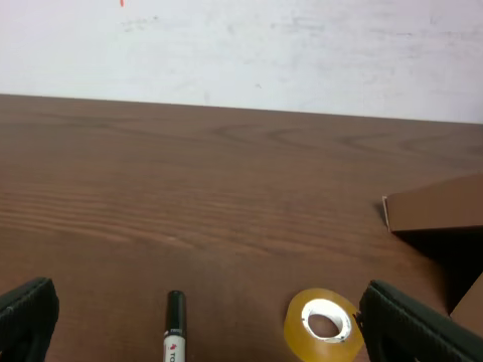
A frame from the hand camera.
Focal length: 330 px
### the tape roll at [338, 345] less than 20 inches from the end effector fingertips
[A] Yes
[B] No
[A]

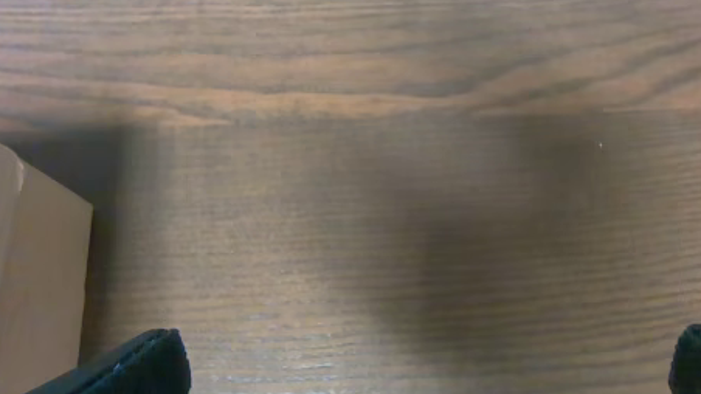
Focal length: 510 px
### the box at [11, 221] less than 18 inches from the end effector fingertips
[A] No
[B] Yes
[B]

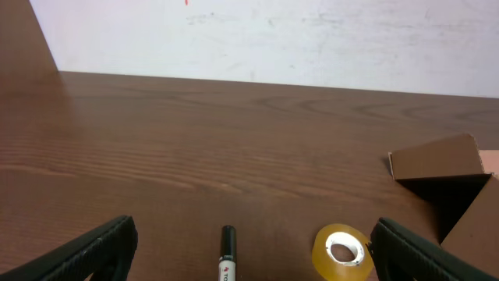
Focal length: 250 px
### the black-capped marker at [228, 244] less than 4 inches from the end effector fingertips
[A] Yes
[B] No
[B]

